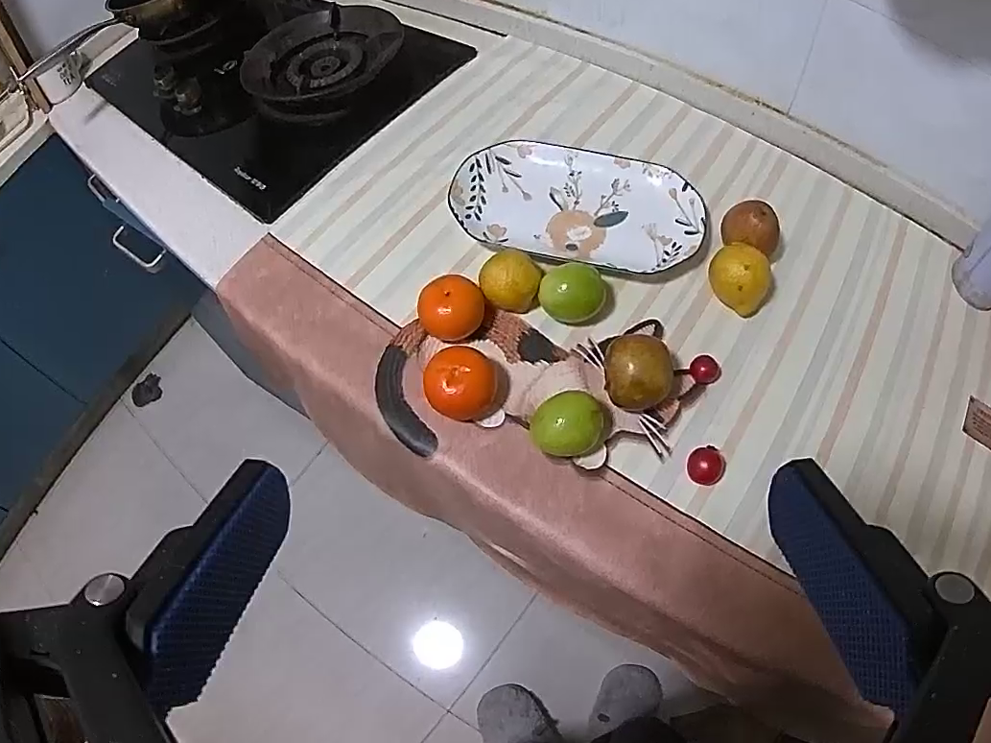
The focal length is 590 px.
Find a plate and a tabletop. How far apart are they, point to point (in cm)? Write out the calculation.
Plate: pixel (579, 207), depth: about 63.5 cm
Tabletop: pixel (831, 311), depth: about 56.6 cm
Offset in the image plane: about 28.7 cm
Depth offset = 63.5 - 56.6 = 6.9 cm
Distance = sqrt(offset in the image plane^2 + depth offset^2) = sqrt(28.7^2 + 6.9^2) = 29.5 cm
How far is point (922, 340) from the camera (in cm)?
54.2
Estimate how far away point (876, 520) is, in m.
0.44
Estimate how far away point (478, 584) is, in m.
1.12
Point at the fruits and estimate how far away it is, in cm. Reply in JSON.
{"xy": [575, 294], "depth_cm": 53.2}
